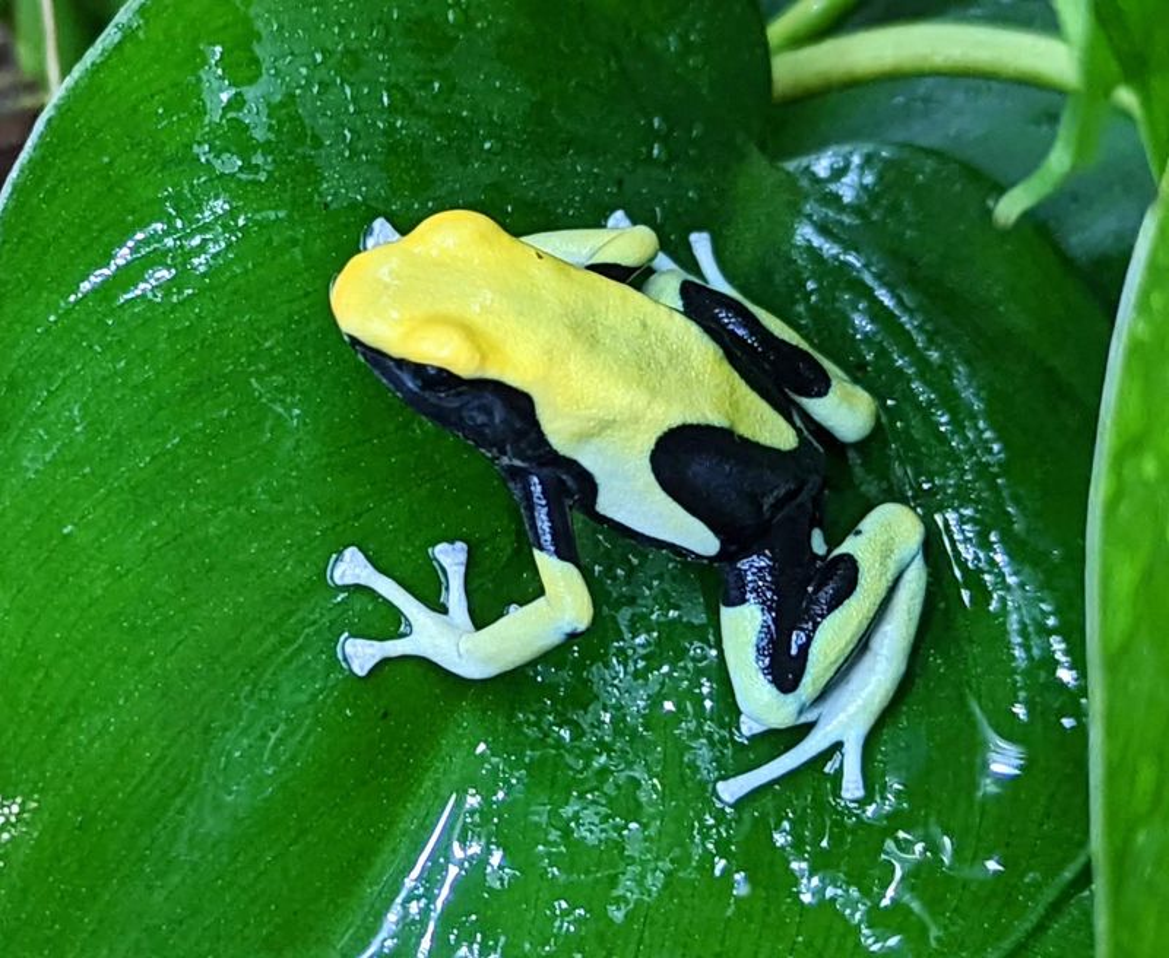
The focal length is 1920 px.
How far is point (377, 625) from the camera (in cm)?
12.0
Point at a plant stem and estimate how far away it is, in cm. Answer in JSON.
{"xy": [930, 59], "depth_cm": 14.2}
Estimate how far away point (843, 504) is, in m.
0.130
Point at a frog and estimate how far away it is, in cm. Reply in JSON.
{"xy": [637, 463], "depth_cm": 12.2}
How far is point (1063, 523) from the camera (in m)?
0.125
